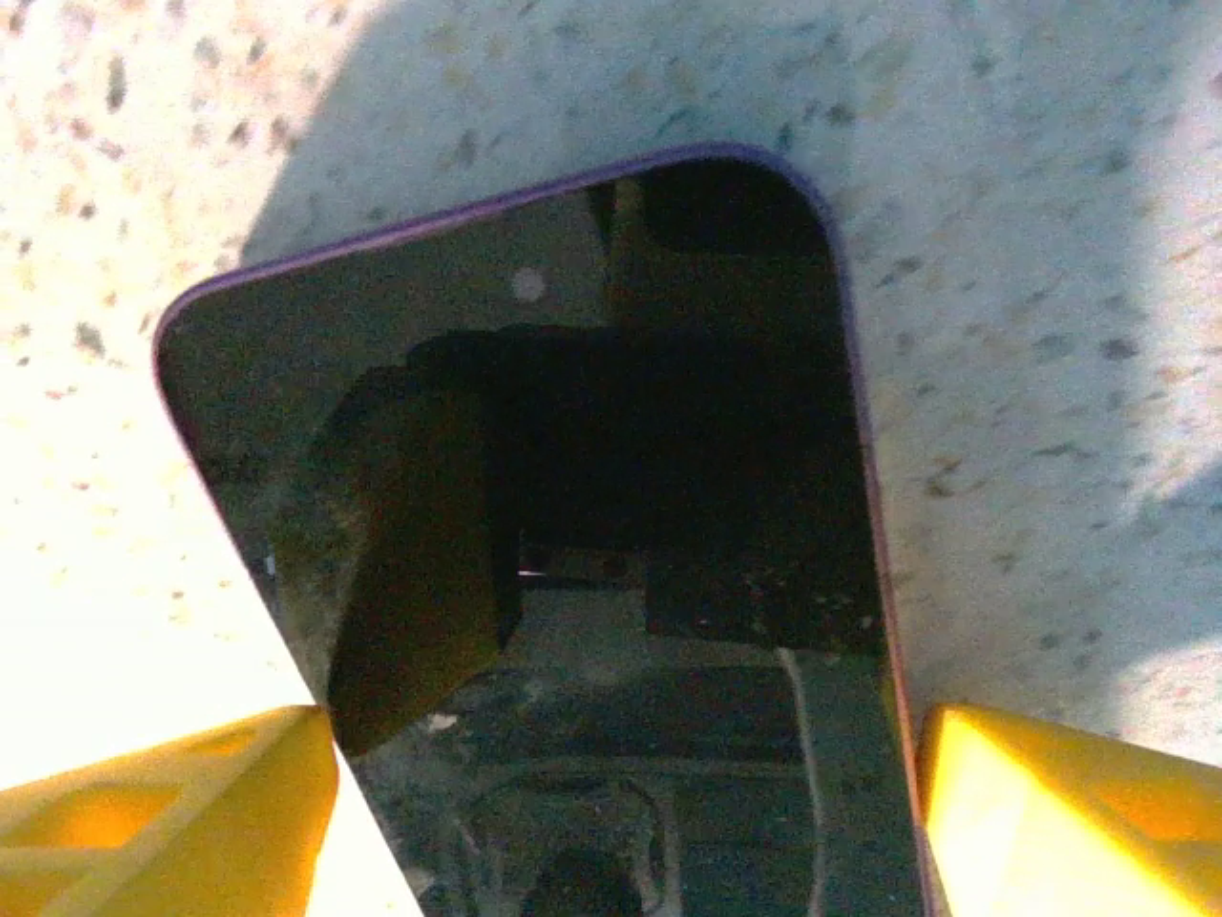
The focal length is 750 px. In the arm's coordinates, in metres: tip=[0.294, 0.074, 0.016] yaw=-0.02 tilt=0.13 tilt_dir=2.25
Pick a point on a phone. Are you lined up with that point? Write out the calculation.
Phone: at (554, 478)
Spot straight below the gripper: (624, 743)
Error right in the picture ≈ -0.007 m
Error up in the picture ≈ 0.036 m
Picture right, in the arm's axes = (cos(yaw), sin(yaw)) = (cos(-0.02), sin(-0.02)) = (1.000, -0.020)
Picture up, in the arm's axes = (-sin(yaw), cos(yaw)) = (0.020, 1.000)
Move = error right · picture right + error up · picture up = -0.007 · (1.000, -0.020) + 0.036 · (0.020, 1.000) = (-0.006, 0.036) m
New position = tip + move = (0.294, 0.074) + (-0.006, 0.036) = (0.288, 0.110) m
Distance to move = √((-0.006)² + 0.036²) = 0.036 m
Lined up (within 0.02 m)? 0.036 ≥ 0.02, so no
